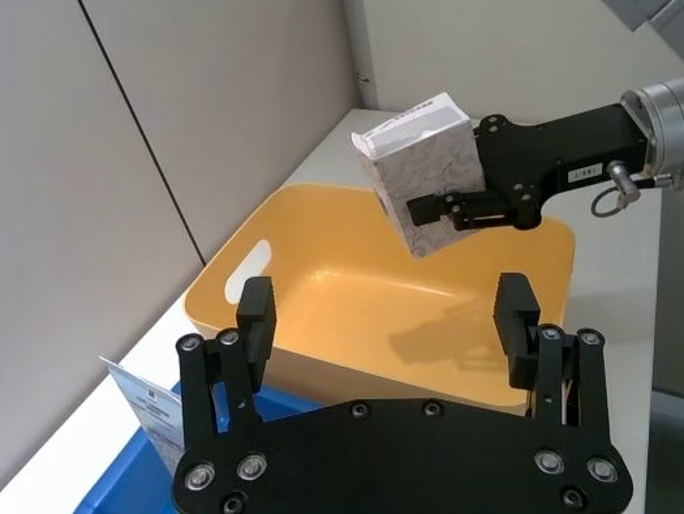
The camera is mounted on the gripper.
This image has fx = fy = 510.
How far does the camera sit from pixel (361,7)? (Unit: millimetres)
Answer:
approximately 853 millimetres
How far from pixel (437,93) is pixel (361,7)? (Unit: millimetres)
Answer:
approximately 197 millimetres
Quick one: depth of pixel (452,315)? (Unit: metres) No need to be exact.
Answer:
approximately 0.56 metres
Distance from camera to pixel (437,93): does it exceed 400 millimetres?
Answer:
yep
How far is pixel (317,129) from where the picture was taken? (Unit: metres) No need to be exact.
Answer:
approximately 0.88 metres
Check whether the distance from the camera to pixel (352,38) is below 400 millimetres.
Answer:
nope
